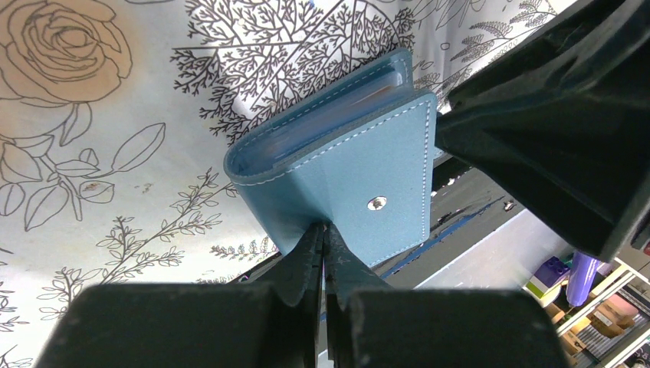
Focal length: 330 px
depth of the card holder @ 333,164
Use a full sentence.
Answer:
The distance between the lens and the card holder @ 333,164 is 11.3 cm.
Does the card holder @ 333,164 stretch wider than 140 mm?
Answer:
no
